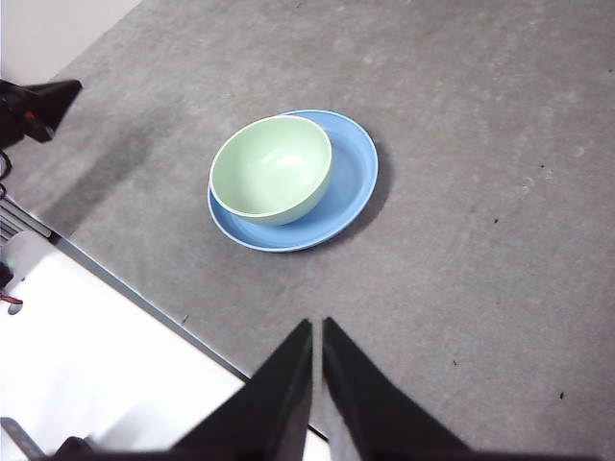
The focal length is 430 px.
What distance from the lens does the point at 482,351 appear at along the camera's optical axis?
36.8cm

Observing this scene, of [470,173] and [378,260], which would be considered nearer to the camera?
[378,260]

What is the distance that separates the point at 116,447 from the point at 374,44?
1.871 ft

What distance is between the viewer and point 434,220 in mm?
441

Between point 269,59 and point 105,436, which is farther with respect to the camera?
point 269,59

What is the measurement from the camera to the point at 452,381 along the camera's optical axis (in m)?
0.362

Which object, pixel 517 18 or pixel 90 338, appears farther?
pixel 517 18

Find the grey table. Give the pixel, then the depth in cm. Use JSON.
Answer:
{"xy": [480, 241], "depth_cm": 41.9}

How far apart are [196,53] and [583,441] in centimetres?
70.0

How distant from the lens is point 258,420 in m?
0.074

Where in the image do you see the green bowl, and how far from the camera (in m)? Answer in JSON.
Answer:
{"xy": [271, 170], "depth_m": 0.510}

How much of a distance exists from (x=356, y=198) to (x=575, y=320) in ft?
0.754

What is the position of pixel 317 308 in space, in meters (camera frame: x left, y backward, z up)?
(-0.002, -0.421, -0.077)

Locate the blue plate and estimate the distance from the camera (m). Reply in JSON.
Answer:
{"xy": [351, 173], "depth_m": 0.490}

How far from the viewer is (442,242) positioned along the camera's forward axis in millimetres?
427

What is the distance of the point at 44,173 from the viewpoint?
62.9 centimetres

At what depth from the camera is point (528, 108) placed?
48.9 cm

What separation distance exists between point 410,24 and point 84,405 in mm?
616

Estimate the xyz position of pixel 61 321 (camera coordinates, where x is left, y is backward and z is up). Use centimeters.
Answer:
(28.3, -48.5, -10.3)

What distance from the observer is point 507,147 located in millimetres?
468
